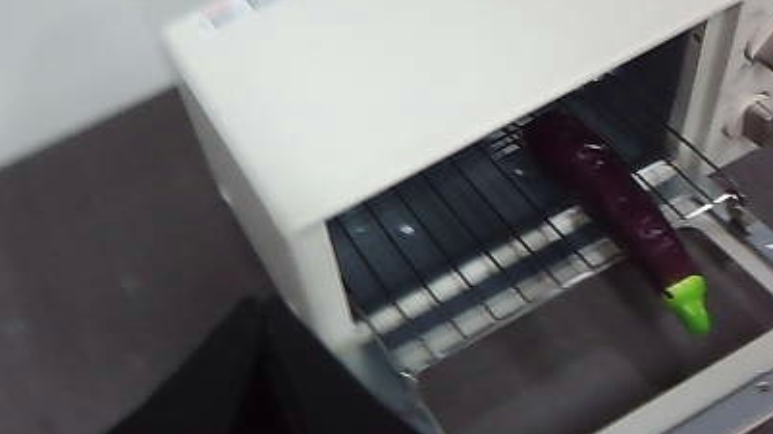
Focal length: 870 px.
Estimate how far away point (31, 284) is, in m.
0.74
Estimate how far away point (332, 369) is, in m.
0.10
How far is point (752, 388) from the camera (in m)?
0.56
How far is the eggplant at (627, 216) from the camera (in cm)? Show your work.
Physical span: about 3.4 cm
Edge pixels: (609, 234), (648, 197)
Span in the image = sqrt((648 - 609)^2 + (234 - 197)^2) = 54 px
Depth = focal length * physical span / span in the image = 870 * 3.4 / 54 = 54.8 cm
